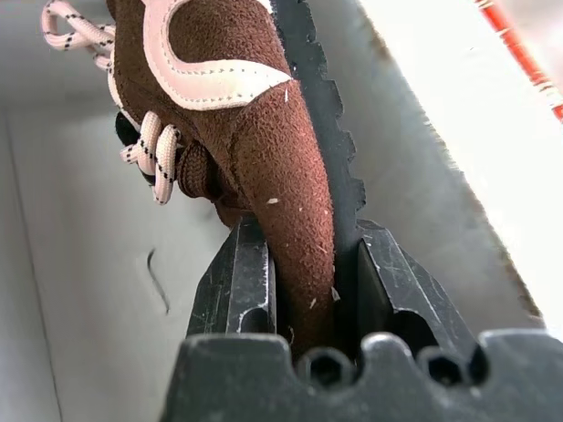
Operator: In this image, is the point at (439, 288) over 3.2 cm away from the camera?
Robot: yes
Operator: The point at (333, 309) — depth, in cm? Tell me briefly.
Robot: Relative to the camera, the point at (333, 309) sits at a depth of 8 cm.
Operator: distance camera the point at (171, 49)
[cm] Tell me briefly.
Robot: The camera sees the point at (171, 49) at a depth of 8 cm.
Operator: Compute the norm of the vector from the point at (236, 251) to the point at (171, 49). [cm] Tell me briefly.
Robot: Between the point at (236, 251) and the point at (171, 49), the distance is 5 cm.
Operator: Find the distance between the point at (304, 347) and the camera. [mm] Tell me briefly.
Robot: The distance from the camera to the point at (304, 347) is 76 mm.
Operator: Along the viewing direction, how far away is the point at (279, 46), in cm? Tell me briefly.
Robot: The point at (279, 46) lies at roughly 8 cm from the camera.
